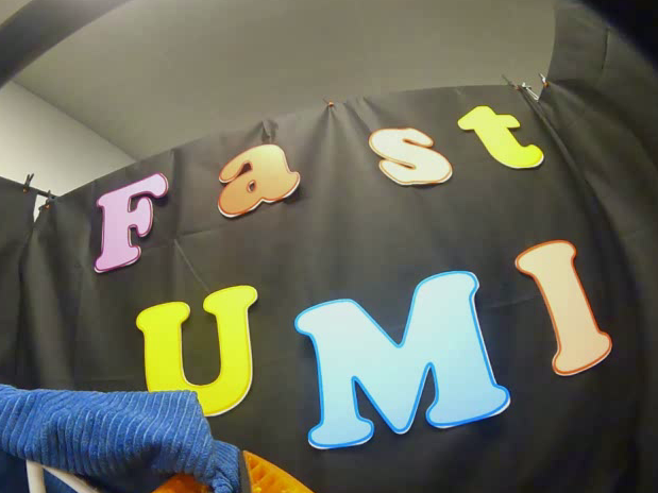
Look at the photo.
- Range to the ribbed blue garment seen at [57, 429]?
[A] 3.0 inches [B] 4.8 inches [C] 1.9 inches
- [A]
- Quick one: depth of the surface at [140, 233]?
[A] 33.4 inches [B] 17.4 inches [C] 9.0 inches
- [A]
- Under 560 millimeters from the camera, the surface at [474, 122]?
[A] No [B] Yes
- [A]
